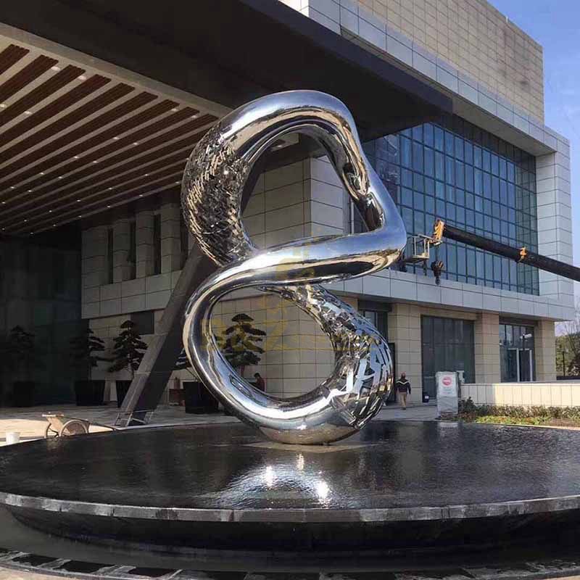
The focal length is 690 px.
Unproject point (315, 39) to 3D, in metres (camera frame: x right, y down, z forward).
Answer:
(0.59, -5.72, 15.88)

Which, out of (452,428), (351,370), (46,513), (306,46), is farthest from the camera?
(306,46)

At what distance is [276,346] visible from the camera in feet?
80.2

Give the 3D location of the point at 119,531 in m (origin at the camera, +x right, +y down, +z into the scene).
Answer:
(-1.18, 1.68, 4.83)

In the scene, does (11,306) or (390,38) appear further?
(11,306)

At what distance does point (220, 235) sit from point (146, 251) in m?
23.2

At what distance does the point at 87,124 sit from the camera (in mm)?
18938

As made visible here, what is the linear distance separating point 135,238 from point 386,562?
27.6 m

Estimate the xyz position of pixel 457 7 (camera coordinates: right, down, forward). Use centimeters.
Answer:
(782, -1321, 3250)

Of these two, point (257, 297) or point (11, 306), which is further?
point (11, 306)

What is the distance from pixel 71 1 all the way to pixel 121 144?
23.1 feet

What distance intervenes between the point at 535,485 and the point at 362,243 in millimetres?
2645

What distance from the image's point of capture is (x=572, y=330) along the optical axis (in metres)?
72.3

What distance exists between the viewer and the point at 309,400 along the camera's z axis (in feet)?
21.8

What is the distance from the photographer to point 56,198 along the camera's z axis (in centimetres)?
2655

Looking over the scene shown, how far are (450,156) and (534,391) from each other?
15.2 m

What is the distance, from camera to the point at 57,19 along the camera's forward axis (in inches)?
547

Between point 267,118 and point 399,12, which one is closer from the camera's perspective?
point 267,118

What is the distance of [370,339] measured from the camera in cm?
689

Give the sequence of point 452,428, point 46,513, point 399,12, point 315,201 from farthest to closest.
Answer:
point 399,12 > point 315,201 > point 452,428 > point 46,513

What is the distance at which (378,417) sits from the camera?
66.8ft

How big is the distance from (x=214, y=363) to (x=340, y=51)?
11.8m

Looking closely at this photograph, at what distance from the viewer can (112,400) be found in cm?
3141
